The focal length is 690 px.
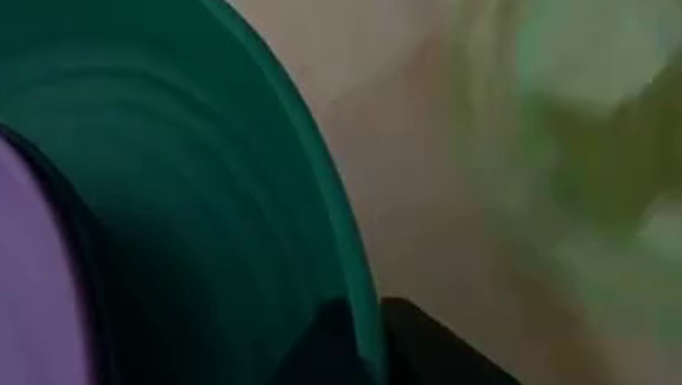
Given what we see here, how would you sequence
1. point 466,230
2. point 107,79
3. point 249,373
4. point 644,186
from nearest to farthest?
point 249,373
point 107,79
point 644,186
point 466,230

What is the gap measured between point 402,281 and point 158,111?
91 millimetres

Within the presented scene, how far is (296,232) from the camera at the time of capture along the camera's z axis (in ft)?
0.404

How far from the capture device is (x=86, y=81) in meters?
0.159

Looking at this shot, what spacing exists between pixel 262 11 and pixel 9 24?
12.3 centimetres

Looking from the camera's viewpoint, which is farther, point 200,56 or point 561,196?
point 561,196

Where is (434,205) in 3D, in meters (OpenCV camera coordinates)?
(0.028, 0.004, 0.206)

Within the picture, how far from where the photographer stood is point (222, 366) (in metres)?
0.131

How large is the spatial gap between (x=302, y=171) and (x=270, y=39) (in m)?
0.158

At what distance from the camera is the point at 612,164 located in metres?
0.184

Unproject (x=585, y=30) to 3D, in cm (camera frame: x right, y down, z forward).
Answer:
(6.9, -4.6, 19.9)

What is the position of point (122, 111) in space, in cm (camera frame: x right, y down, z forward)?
(-5.0, -1.8, 15.5)

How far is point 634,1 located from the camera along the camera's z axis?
195 mm

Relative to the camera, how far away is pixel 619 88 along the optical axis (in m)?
0.189

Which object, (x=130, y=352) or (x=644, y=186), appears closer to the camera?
(x=130, y=352)

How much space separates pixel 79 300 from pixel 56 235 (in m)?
0.015

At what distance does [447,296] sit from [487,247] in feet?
0.059

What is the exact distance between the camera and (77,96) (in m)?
0.161

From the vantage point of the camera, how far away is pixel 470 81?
213 mm

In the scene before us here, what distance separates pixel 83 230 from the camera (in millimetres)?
132

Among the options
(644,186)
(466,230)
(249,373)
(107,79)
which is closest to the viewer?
(249,373)

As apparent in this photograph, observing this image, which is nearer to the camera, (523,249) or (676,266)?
(676,266)

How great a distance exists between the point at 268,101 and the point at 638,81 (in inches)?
4.47
